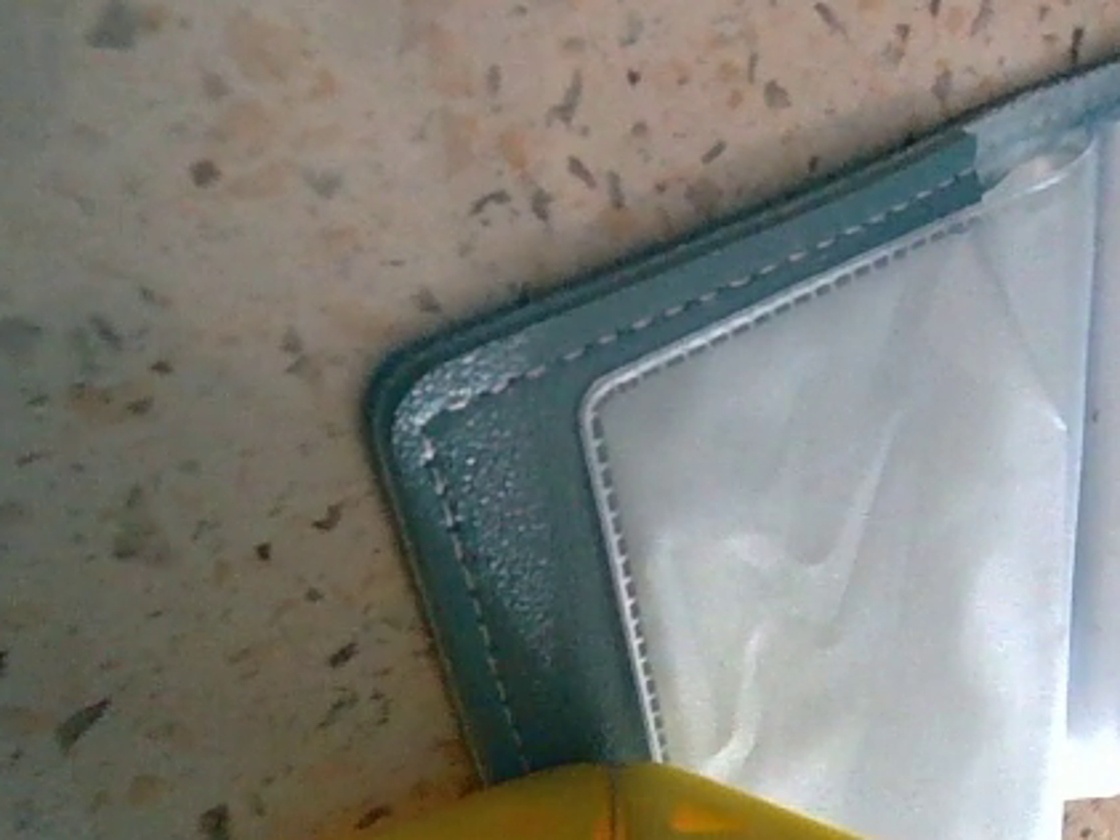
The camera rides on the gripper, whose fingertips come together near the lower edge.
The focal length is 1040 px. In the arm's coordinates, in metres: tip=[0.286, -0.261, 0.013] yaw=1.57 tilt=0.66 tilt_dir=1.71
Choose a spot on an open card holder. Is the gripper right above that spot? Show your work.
Open card holder: pixel (501, 503)
Where the gripper would land: (585, 793)
Error right in the picture ≈ -0.010 m
Error up in the picture ≈ 0.034 m
Picture right, in the arm's axes = (cos(yaw), sin(yaw)) = (cos(1.57), sin(1.57)) = (0.001, 1.000)
Picture up, in the arm's axes = (-sin(yaw), cos(yaw)) = (-1.000, 0.001)
Move = error right × picture right + error up × picture up = -0.010 × (0.001, 1.000) + 0.034 × (-1.000, 0.001) = (-0.034, -0.010) m
Target = tip + move = (0.286, -0.261) + (-0.034, -0.010) = (0.252, -0.271) m
Length of the move = √((-0.034)² + (-0.010)²) = 0.035 m
Lined up (within 0.02 m)? 0.035 ≥ 0.02, so no
